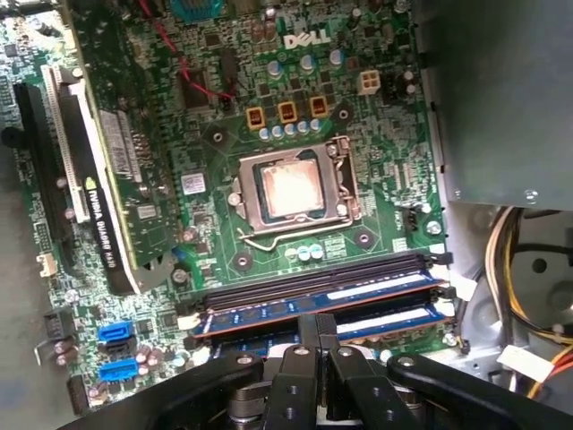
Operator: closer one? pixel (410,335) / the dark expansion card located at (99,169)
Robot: dark expansion card located at (99,169)
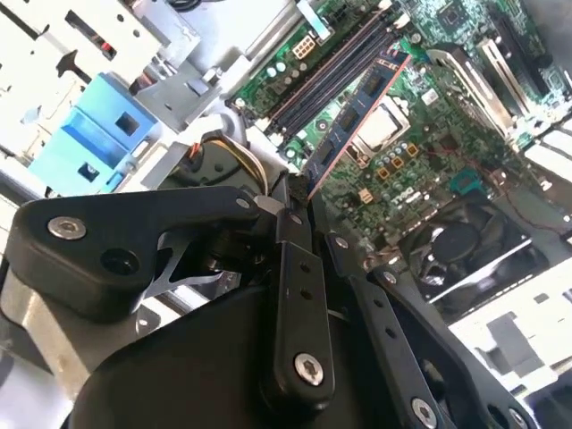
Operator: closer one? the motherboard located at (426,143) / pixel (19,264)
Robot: pixel (19,264)
